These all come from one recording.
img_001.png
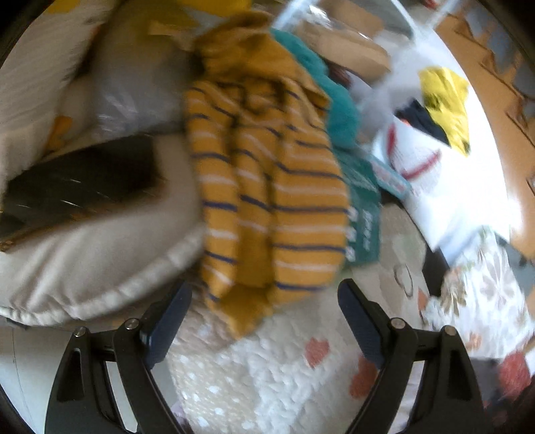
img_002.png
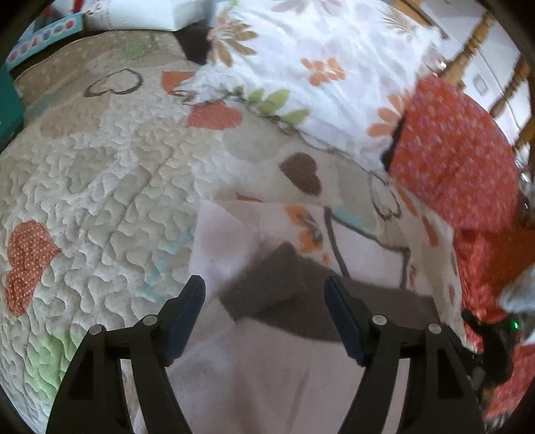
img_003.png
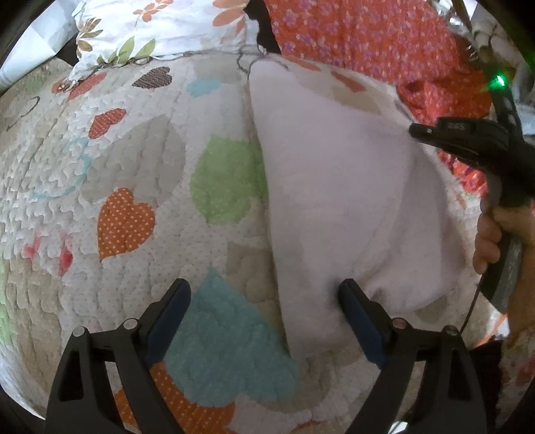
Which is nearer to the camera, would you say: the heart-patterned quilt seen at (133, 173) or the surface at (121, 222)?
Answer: The surface at (121, 222) is closer to the camera.
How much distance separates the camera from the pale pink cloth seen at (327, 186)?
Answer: It's 14.4 cm away.
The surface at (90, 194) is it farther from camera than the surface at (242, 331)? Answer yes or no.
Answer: Yes.
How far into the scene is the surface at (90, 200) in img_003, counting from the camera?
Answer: 13.3 cm.
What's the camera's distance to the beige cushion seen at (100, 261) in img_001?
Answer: 9.9 cm or so.
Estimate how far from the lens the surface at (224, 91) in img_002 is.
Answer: Its depth is about 28.9 cm.
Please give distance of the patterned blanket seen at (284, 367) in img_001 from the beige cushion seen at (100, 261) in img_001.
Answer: Around 21.3 cm.
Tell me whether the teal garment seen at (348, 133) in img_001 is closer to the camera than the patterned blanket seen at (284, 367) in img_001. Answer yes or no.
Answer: No.
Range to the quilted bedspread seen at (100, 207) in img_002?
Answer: It's about 14.6 cm away.
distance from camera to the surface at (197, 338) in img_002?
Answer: Estimated at 12.6 cm.
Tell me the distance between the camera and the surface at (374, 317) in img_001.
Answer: Estimated at 7.2 cm.
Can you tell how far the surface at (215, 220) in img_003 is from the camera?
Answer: Its depth is about 14.7 cm.
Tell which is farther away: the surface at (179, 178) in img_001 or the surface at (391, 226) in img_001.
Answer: That's the surface at (391, 226) in img_001.
